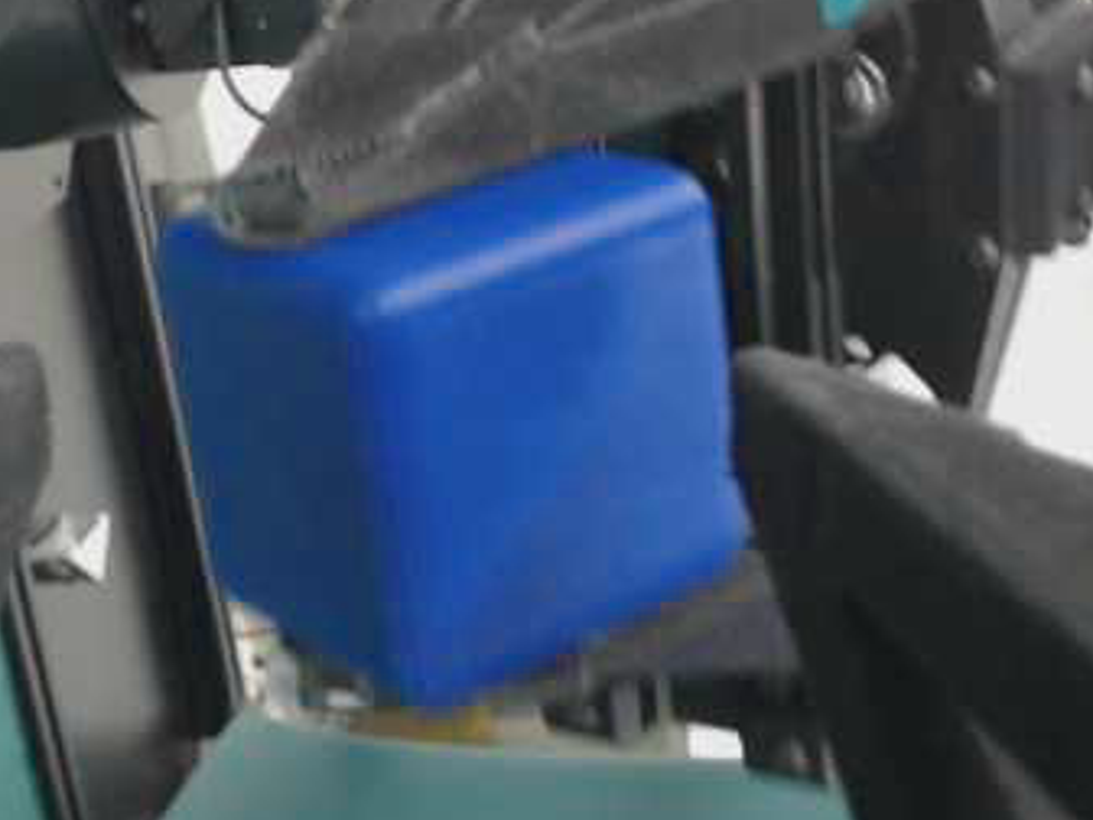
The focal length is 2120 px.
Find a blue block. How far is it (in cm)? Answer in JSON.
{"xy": [457, 405], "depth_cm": 17.5}
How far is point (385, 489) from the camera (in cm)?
17.3
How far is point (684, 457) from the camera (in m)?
0.19
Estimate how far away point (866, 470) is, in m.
0.13
